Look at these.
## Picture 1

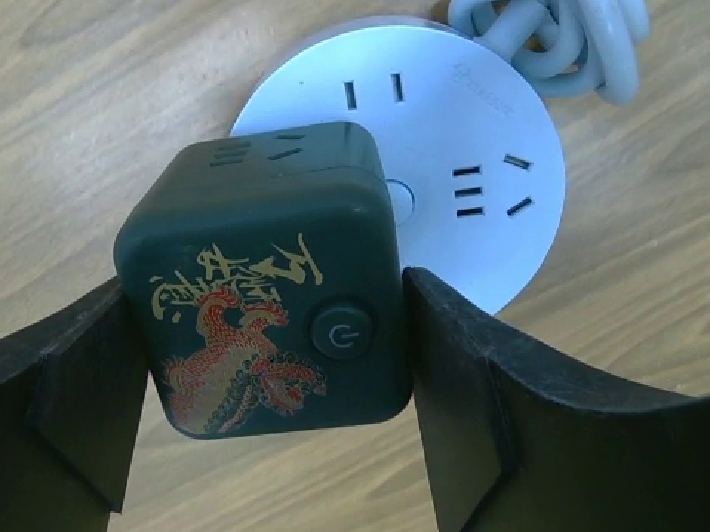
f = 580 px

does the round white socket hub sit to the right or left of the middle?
Right.
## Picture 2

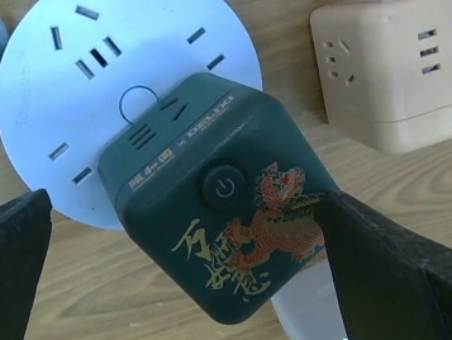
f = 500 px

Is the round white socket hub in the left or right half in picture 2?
Left.
